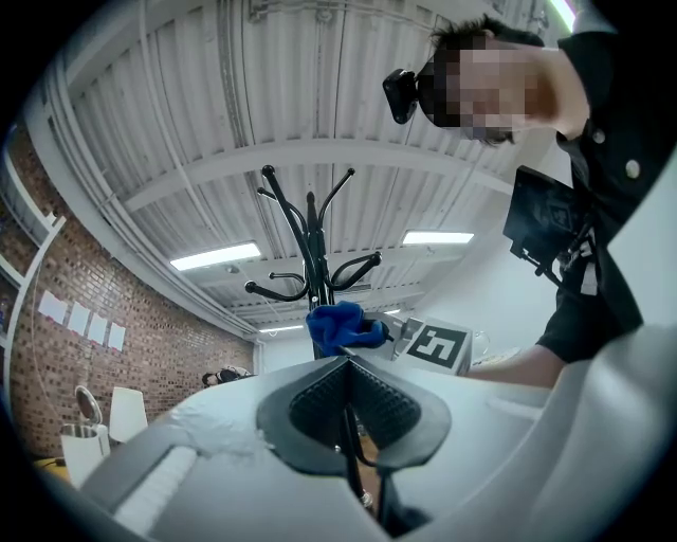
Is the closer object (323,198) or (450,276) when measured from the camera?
(323,198)

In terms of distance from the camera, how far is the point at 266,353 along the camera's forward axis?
4460mm

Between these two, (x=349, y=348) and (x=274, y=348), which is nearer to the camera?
(x=349, y=348)

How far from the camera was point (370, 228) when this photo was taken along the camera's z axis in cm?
239.0

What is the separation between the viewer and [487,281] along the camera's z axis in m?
2.481

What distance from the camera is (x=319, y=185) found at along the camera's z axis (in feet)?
5.455

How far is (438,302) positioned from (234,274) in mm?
4703

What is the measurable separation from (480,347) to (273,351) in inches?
212.05

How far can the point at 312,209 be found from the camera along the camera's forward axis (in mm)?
454

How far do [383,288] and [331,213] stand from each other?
2966 millimetres

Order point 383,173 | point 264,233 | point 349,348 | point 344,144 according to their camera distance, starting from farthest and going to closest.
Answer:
point 264,233 → point 383,173 → point 344,144 → point 349,348

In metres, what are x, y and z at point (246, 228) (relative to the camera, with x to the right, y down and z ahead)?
(-1.326, -0.660, 1.901)

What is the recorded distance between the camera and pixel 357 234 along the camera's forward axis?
8.045 feet

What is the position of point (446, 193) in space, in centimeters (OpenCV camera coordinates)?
(149.9, -124.5, 197.3)

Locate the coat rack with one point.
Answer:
[310, 250]

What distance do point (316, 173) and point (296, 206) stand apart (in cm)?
49.2

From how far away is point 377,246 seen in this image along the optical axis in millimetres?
2790

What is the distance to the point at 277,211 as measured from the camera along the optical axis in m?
1.814
